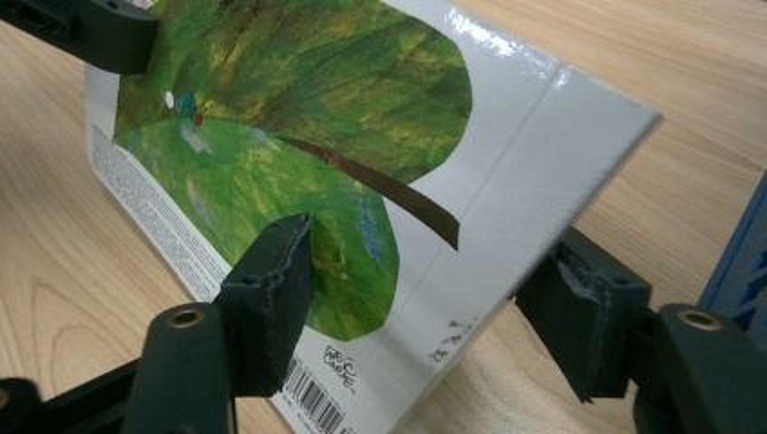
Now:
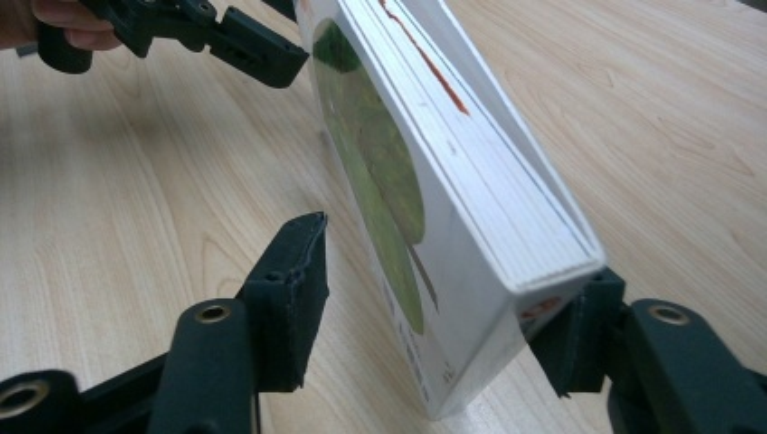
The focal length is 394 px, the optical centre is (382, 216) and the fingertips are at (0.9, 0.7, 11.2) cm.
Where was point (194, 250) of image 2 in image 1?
[21, 301]
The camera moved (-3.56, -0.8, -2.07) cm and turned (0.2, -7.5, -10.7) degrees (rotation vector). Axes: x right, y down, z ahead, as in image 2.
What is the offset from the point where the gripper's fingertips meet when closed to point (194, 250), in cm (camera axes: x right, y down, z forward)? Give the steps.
In image 1: (21, 301)
Lens distortion: small
Corrected for the turn = (21, 301) rotated by (-0.2, 7.5, 10.7) degrees = (98, 237)
Parallax in x = 98 - 194 = -96 px
Pixels from centre = 98 - 382 = -284 px
Depth = (focal length * move right - pixels from centre * move ahead) / parallax = (394 * (-3.56) - (-284) * (-2.07)) / (-96) = (-1402.64 - 587.88) / (-96) = -1990.52 / (-96) = 20.7 cm
Right of the camera = (x - centre x) * depth / focal length = (194 - 382) * 20.7 / 394 = -9.9 cm
Down from the camera = (y - centre y) * depth / focal length = (250 - 216) * 20.7 / 394 = 1.8 cm
From the fingertips = (right, down, depth) - fingertips = (-9.9, 1.8, 20.7) - (0.9, 0.7, 11.2) = (-10.8, 1.1, 9.5) cm
Between the fingers? no
